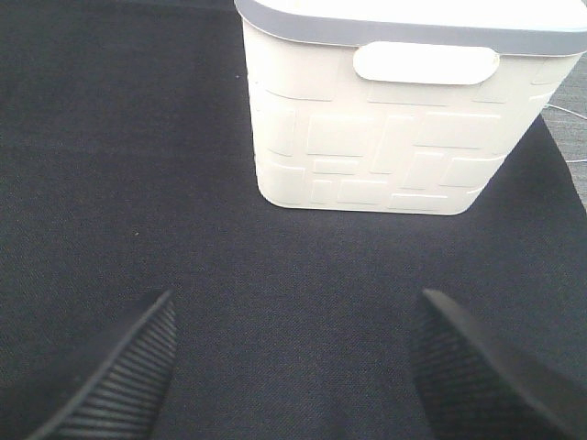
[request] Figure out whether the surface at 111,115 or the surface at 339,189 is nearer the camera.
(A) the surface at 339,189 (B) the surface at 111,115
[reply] A
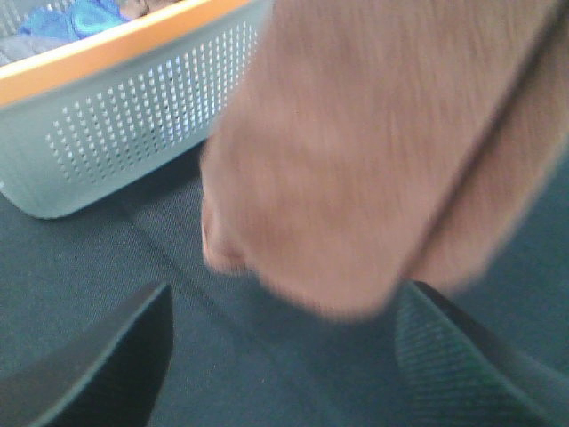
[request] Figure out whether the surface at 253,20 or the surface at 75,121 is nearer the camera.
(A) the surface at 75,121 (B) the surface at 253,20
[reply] A
